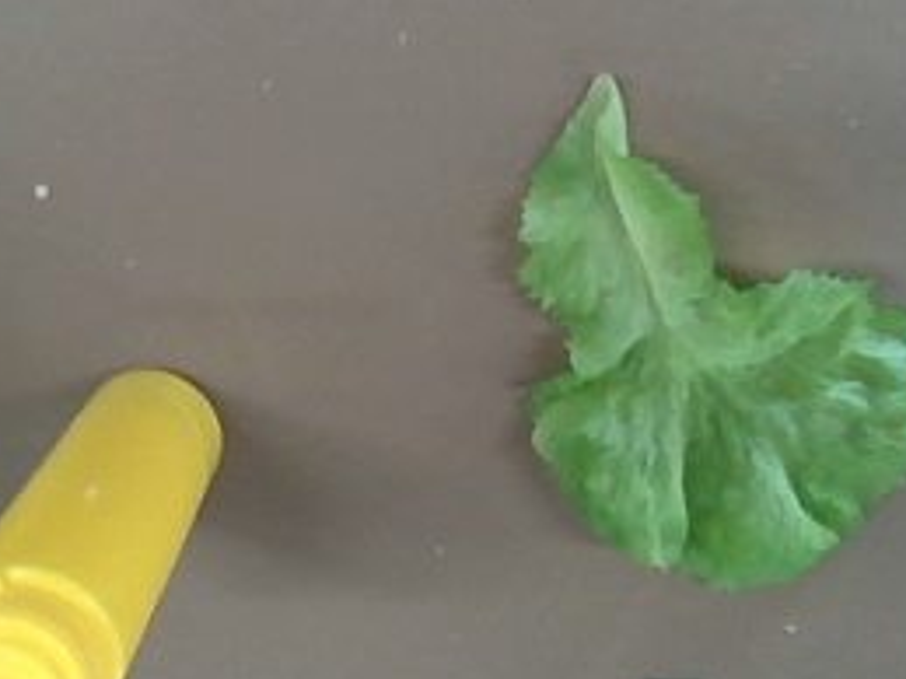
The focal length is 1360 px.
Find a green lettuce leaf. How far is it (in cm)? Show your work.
Position in the image: (729, 425)
Edges: (526, 245), (865, 510)
Span in the image = √((865 − 526)² + (510 − 245)²) = 430 px
Physical span ≈ 14.0 cm
Distance from the camera = focal length × physical span ÷ span in the image = 1360 × 14.0 ÷ 430 = 44.3 cm
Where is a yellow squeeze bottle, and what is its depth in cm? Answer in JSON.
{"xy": [36, 631], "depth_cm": 30.7}
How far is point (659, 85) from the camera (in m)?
0.41
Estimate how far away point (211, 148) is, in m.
0.43
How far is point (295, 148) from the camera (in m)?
0.43
